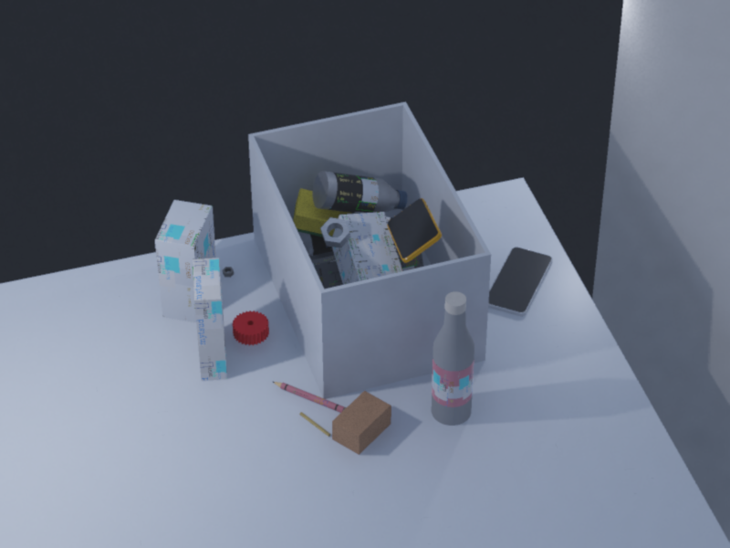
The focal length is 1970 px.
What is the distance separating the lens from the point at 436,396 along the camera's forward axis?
9.524ft

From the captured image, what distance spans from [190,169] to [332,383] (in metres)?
1.856

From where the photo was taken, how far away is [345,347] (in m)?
2.909

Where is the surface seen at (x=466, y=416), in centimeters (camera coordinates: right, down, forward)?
(15.1, 21.2, 293.0)

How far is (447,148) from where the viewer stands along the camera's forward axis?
15.677ft

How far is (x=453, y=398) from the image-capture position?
288.9 centimetres

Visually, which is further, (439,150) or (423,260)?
(439,150)

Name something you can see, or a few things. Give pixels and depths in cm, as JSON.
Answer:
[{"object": "box", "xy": [179, 255], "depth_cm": 299.8}, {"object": "bottle", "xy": [453, 365], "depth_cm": 284.3}]

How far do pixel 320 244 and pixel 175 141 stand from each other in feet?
5.584

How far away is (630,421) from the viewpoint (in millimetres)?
2934

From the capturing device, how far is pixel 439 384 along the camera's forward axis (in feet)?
9.447

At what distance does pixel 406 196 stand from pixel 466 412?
0.399 metres

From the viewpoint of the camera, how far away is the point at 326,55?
199.02 inches

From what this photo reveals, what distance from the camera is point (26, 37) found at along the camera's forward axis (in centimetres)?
511.2

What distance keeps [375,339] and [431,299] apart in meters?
0.103

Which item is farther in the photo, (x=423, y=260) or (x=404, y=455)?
(x=423, y=260)

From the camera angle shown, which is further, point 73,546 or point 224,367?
point 224,367

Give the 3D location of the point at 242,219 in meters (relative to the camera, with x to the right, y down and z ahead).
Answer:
(-0.286, -0.126, 4.589)
